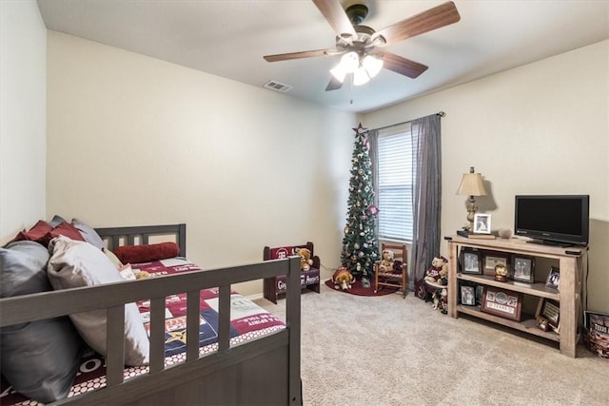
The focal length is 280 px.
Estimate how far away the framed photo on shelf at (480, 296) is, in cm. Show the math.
Edges: (480, 284), (479, 305)
Real size ≈ 20.4 cm
Size in the image = √((480 − 479)² + (305 − 284)²) = 21 px
Depth = focal length × real size / size in the image = 280 × 20.4 / 21 = 272.0 cm
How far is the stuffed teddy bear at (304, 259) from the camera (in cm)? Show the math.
Edges: (302, 247), (307, 270)
Real size ≈ 30.4 cm
Size in the image = √((307 − 302)² + (270 − 247)²) = 24 px
Depth = focal length × real size / size in the image = 280 × 30.4 / 24 = 354.7 cm
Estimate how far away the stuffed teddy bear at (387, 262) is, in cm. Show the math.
Edges: (388, 249), (385, 272)
Real size ≈ 30.6 cm
Size in the image = √((388 − 385)² + (272 − 249)²) = 23 px
Depth = focal length × real size / size in the image = 280 × 30.6 / 23 = 372.5 cm
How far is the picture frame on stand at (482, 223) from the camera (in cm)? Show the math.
Edges: (482, 213), (482, 233)
Real size ≈ 20.8 cm
Size in the image = 233 − 213 = 20 px
Depth = focal length × real size / size in the image = 280 × 20.8 / 20 = 291.2 cm
